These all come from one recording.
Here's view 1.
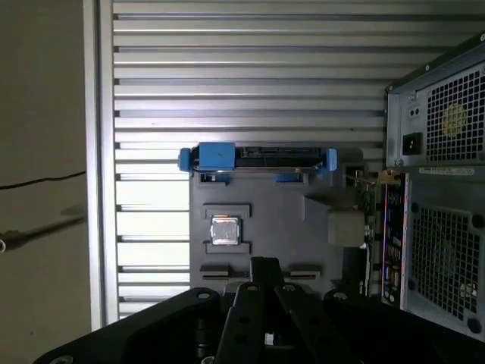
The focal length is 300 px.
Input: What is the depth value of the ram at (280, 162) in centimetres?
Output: 22.3 centimetres
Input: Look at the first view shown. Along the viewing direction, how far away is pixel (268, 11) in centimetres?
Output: 36.9 centimetres
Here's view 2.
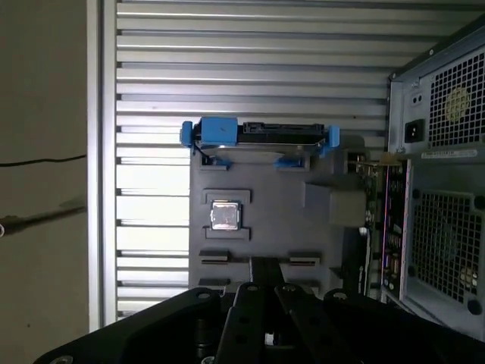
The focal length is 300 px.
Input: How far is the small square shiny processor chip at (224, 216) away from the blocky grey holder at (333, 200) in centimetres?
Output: 15.7 centimetres
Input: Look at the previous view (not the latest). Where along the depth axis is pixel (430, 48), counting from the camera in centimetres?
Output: 37.2 centimetres
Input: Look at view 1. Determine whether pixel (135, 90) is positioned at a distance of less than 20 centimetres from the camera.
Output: no
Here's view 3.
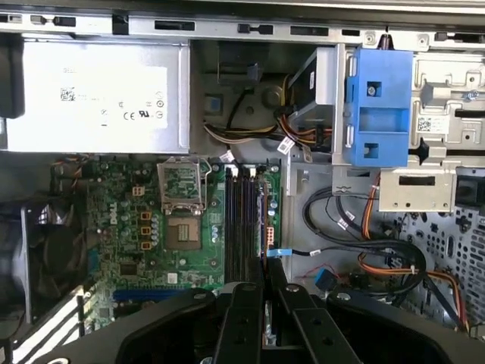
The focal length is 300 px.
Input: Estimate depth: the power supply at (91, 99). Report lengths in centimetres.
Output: 21.2 centimetres
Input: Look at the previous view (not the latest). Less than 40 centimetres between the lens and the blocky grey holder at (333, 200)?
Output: yes
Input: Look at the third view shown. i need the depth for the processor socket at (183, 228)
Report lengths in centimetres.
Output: 36.7 centimetres
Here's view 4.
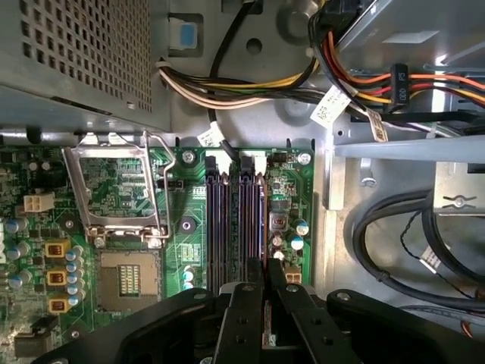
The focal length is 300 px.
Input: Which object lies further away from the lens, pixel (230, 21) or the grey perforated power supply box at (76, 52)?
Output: pixel (230, 21)
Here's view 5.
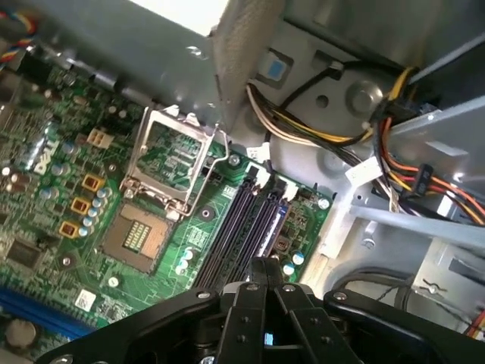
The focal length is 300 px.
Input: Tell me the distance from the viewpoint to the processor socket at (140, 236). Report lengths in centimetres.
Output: 21.6 centimetres
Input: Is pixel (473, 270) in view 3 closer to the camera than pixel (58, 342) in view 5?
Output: no
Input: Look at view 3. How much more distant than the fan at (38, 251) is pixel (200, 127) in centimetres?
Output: 7.8 centimetres
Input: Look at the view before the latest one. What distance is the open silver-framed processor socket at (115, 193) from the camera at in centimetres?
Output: 18.9 centimetres
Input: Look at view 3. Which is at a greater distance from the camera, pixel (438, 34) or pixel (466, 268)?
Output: pixel (466, 268)
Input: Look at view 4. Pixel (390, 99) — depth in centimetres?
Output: 16.3 centimetres
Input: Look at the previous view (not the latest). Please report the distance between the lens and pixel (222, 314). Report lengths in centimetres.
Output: 11.0 centimetres
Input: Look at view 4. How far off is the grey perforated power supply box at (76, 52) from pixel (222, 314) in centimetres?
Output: 9.7 centimetres
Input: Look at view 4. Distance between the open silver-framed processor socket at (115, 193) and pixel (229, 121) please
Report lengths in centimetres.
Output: 8.6 centimetres
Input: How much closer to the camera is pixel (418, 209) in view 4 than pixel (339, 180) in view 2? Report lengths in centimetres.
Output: 18.0 centimetres
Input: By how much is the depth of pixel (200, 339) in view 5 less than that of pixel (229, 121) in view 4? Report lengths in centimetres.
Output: 9.0 centimetres
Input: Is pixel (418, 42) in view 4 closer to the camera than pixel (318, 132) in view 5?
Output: yes
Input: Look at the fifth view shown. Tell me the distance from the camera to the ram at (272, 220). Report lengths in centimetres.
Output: 21.0 centimetres
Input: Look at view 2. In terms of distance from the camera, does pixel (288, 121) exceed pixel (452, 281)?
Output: yes
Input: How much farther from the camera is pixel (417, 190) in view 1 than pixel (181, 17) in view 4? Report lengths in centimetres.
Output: 12.0 centimetres
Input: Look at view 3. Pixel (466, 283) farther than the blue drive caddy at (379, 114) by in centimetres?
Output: 5.3 centimetres
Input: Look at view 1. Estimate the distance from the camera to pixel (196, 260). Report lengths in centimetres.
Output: 37.5 centimetres
